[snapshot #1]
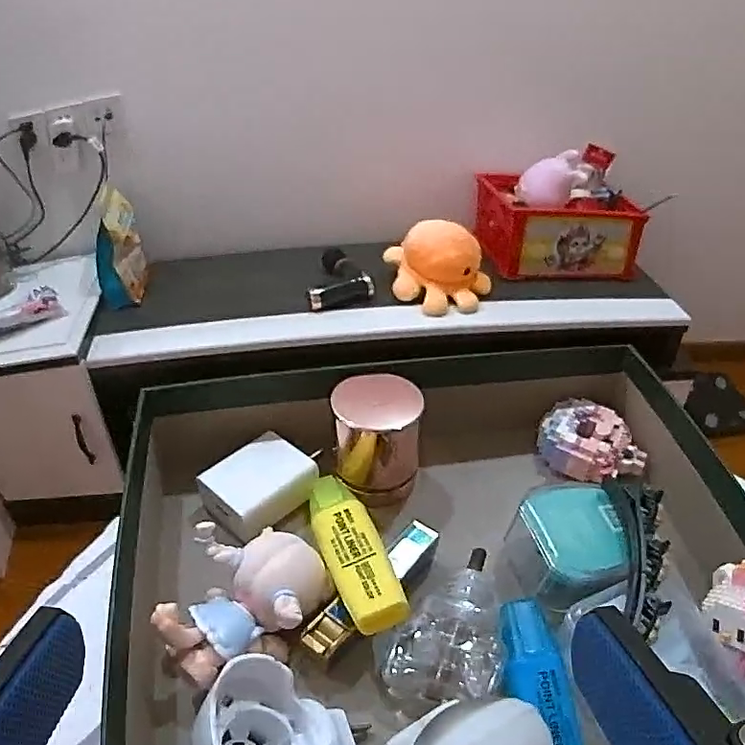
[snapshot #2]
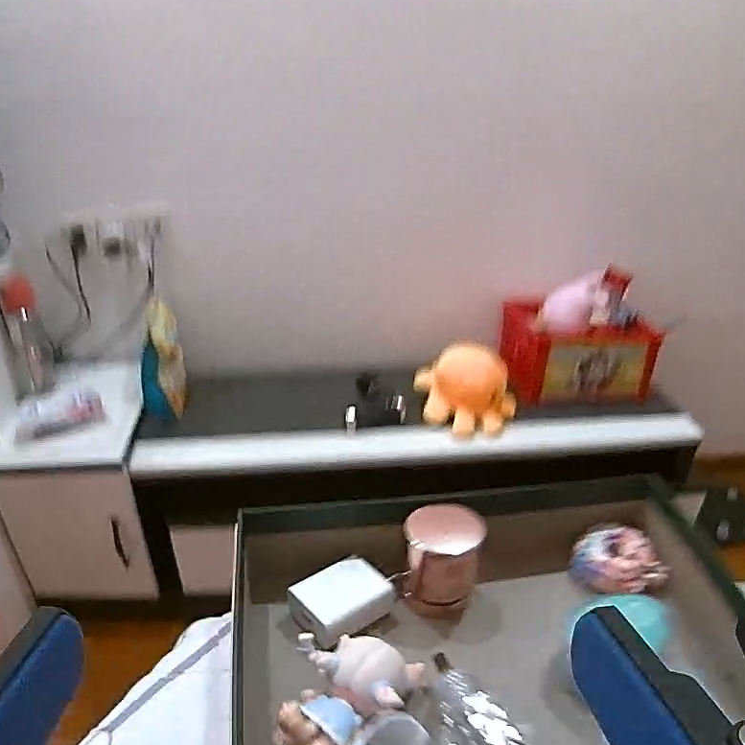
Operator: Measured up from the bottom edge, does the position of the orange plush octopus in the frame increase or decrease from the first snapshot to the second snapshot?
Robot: decrease
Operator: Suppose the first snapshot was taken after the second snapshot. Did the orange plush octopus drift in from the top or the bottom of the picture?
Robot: the bottom
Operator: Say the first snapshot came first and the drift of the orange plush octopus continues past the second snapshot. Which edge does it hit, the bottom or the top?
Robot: the bottom
